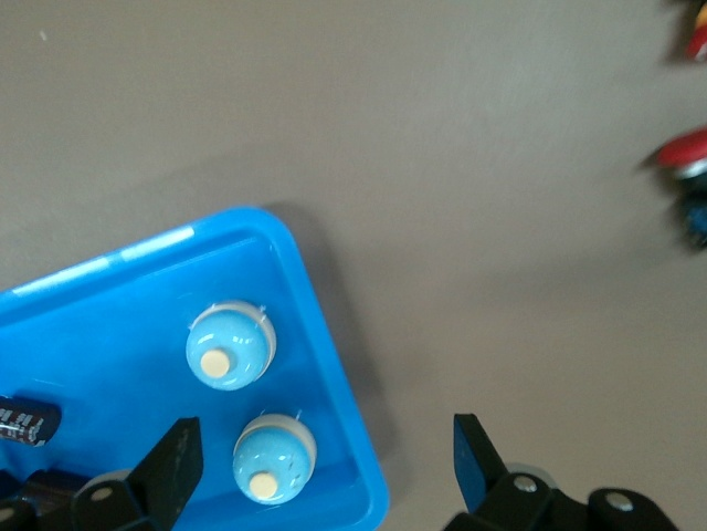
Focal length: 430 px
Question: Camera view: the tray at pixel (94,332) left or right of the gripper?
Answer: Left.

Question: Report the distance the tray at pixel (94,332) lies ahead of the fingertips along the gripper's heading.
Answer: About 0.17 m, forward only.

